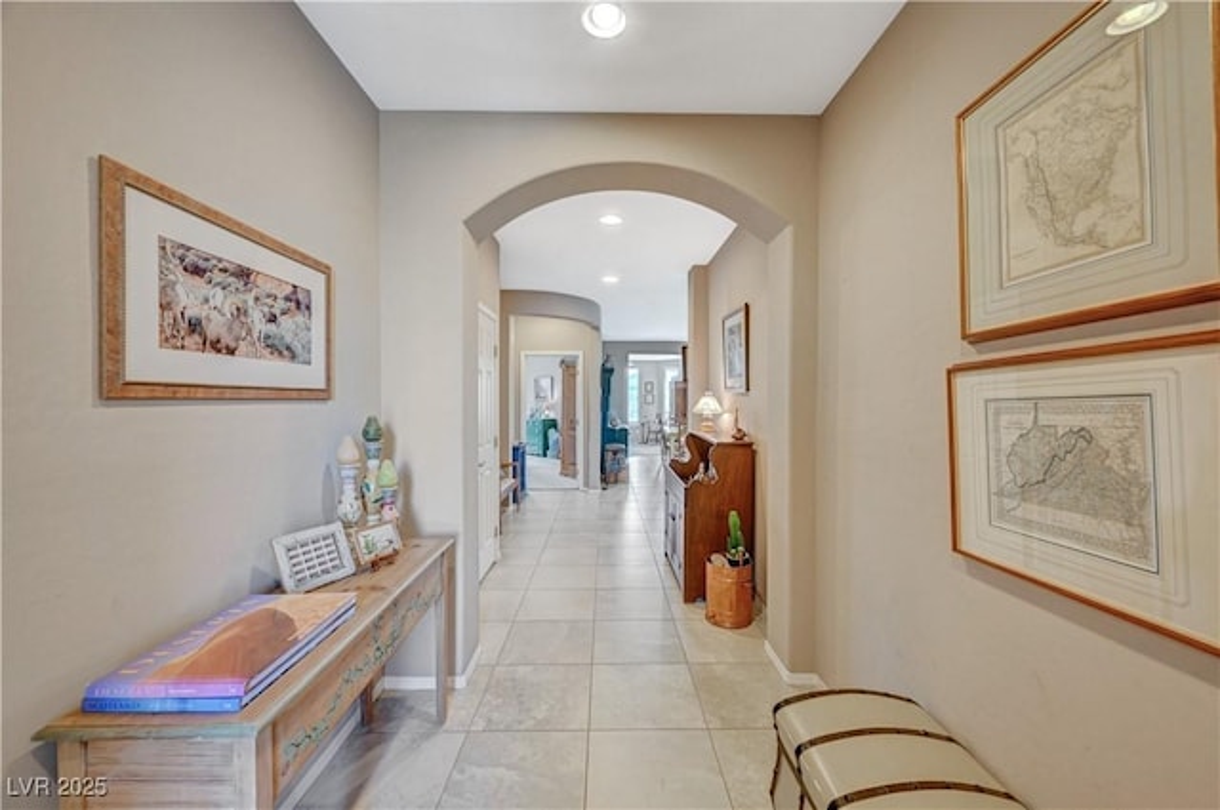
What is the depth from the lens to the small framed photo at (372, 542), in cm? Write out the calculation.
Opposite edges: (354, 552), (401, 536)
Actual size across the line of sight ≈ 19.7 cm
Size in pixels = sqrt((401 - 354)^2 + (552 - 536)^2) = 50 px
Focal length ≈ 450 px
Depth = focal length * actual size / size in pixels = 450 * 19.7 / 50 = 177.3 cm
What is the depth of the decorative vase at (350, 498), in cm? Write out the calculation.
Opposite edges: (347, 463), (350, 527)
Actual size across the line of sight ≈ 25.4 cm
Size in pixels = sqrt((350 - 347)^2 + (527 - 463)^2) = 64 px
Depth = focal length * actual size / size in pixels = 450 * 25.4 / 64 = 178.6 cm
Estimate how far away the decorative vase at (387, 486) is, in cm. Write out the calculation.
Opposite edges: (388, 457), (388, 521)
Actual size across the line of sight ≈ 27.5 cm
Size in pixels = 521 - 457 = 64 px
Depth = focal length * actual size / size in pixels = 450 * 27.5 / 64 = 193.4 cm
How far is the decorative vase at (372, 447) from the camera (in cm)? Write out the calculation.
Opposite edges: (368, 416), (375, 471)
Actual size across the line of sight ≈ 24.1 cm
Size in pixels = sqrt((375 - 368)^2 + (471 - 416)^2) = 55 px
Depth = focal length * actual size / size in pixels = 450 * 24.1 / 55 = 197.2 cm
